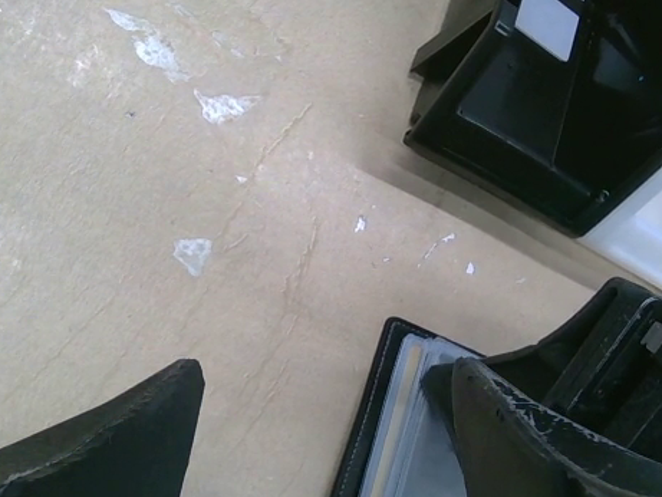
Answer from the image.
- distance camera to the spot at pixel 155,247 (meters): 0.247
- distance camera to the spot at pixel 586,148 (meters): 0.320
- distance camera to the spot at pixel 121,348 (meters): 0.238
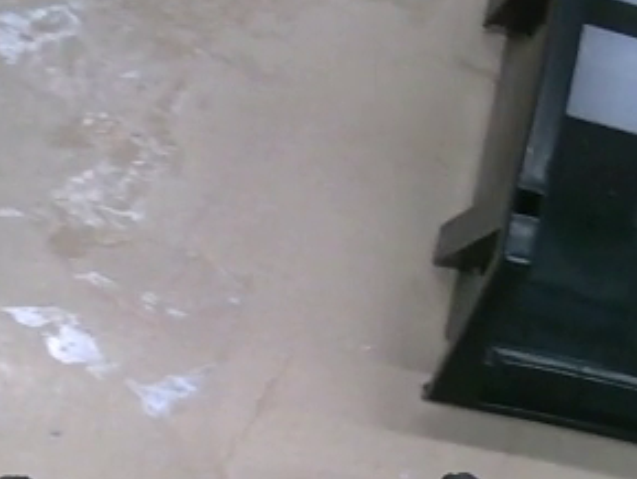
- distance camera to the spot at pixel 65,305 (meters): 0.292
- distance camera to the spot at pixel 594,60 (meters): 0.331
- distance camera to the spot at pixel 76,49 (meters): 0.308
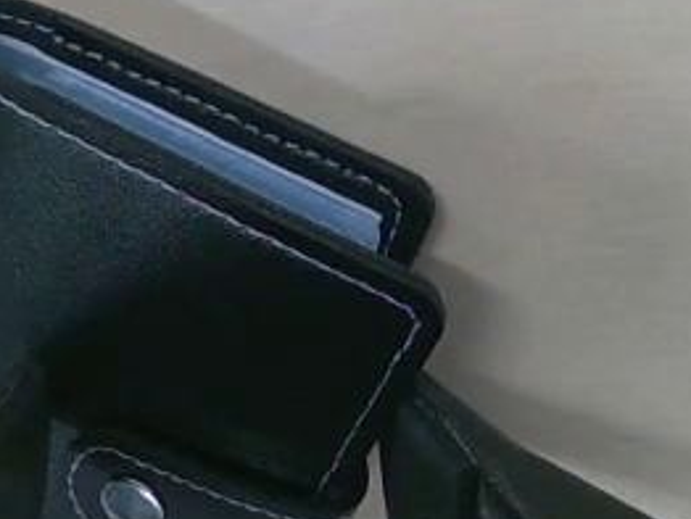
- distance camera to the spot at pixel 478,380 (meters): 0.149
- distance camera to the spot at pixel 54,201 (meters): 0.133
- distance camera to the spot at pixel 594,1 (meters): 0.123
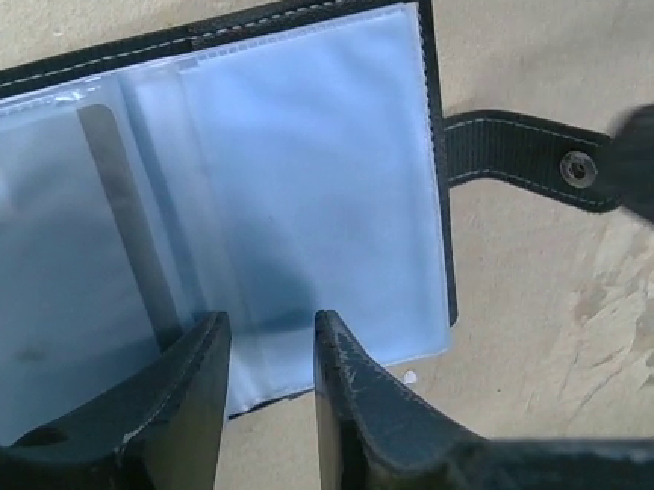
- distance camera to the spot at pixel 173,0 (meters): 0.123
- distance camera to the spot at pixel 441,67 (meters): 0.159
- distance camera to the spot at pixel 29,416 (meters): 0.129
